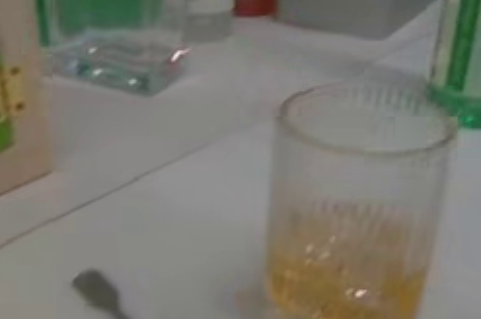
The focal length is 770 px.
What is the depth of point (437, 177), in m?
0.291
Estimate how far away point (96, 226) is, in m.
0.404
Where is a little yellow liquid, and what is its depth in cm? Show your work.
Pixel: (347, 292)
Edges: (267, 275), (425, 285)
Apparent span = sqrt((425 - 267)**2 + (285 - 275)**2) = 158 px
Physical span ~ 6.5 cm
Distance from the camera = focal length * physical span / apparent span = 770 * 6.5 / 158 = 31.7 cm
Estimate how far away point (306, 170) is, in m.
0.282
